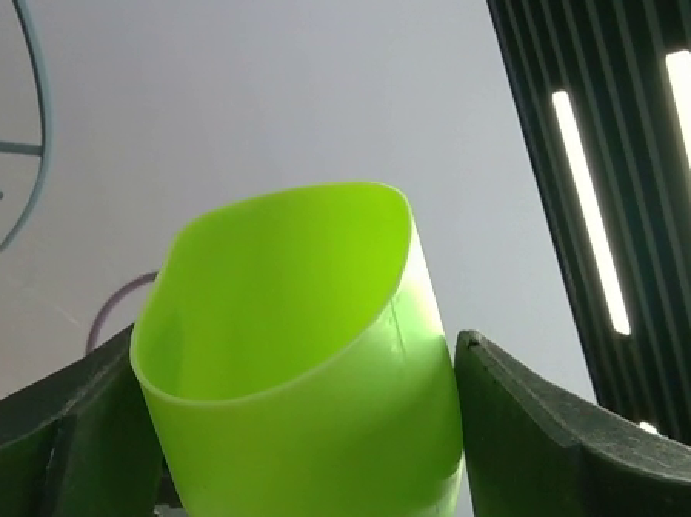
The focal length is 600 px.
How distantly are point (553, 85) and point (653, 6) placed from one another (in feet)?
2.675

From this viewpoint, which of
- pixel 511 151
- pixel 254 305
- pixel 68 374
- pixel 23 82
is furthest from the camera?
pixel 511 151

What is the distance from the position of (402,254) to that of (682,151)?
94.98 inches

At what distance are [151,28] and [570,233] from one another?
280.9 cm

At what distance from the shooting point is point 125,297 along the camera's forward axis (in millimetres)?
716

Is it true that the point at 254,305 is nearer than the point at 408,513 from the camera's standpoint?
No

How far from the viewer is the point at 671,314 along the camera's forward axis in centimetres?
252.9

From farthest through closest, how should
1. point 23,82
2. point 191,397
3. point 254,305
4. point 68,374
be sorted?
point 23,82, point 254,305, point 191,397, point 68,374

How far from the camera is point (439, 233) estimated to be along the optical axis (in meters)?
0.774

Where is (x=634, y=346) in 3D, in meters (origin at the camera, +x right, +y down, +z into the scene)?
(1.347, 0.413, 2.846)

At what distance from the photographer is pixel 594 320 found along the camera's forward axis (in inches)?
122.84

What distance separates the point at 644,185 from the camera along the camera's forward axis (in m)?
2.476

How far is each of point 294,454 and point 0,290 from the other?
710 millimetres

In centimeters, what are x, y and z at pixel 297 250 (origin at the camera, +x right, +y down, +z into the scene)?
(-1.3, -0.2, 16.2)

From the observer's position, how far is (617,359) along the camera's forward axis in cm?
299.9

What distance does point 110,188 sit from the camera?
0.694 m

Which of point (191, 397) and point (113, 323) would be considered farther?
point (113, 323)

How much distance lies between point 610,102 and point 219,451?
272.9 centimetres

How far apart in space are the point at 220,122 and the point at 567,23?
2348 millimetres

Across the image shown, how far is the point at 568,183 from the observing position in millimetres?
3023

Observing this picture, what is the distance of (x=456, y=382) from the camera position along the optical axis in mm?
132

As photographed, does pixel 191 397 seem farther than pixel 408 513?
Yes

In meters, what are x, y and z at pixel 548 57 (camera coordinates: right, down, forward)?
(0.946, -0.937, 2.840)
